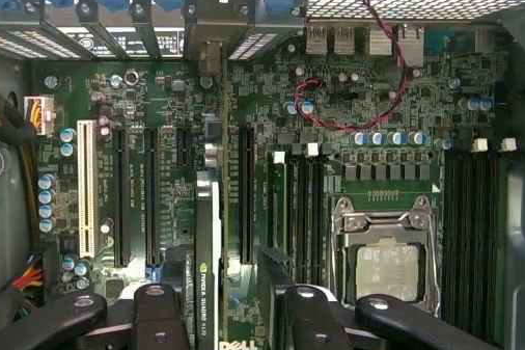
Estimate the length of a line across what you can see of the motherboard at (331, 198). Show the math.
Physical size ~ 30.9 cm
Edge pixels: (40, 224), (499, 184)
Apparent size = sqrt((499 - 40)**2 + (224 - 184)**2) = 461 px
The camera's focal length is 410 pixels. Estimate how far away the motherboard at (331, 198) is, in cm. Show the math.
Depth = focal length * physical size / apparent size = 410 * 30.9 / 461 = 27.5 cm
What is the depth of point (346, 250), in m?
0.273
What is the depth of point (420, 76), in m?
0.275
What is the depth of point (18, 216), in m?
0.250
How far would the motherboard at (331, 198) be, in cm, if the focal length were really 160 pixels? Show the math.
Depth = focal length * physical size / apparent size = 160 * 30.9 / 461 = 10.7 cm
